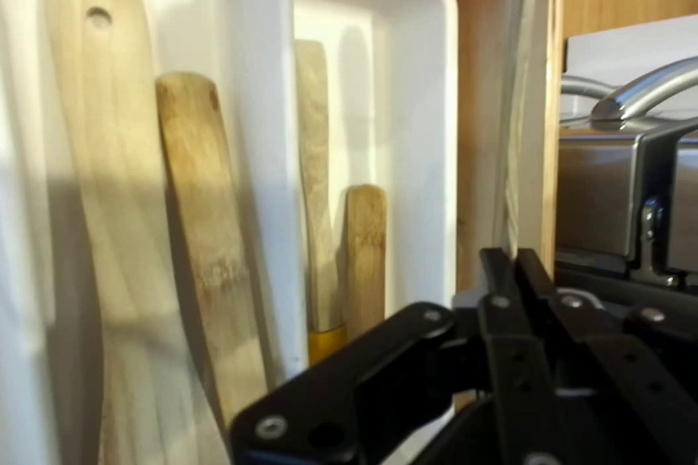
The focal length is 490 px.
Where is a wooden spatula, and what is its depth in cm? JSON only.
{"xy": [188, 95], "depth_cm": 19.6}
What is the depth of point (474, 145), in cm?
28.8
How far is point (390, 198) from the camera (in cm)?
28.3
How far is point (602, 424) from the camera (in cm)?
8.8
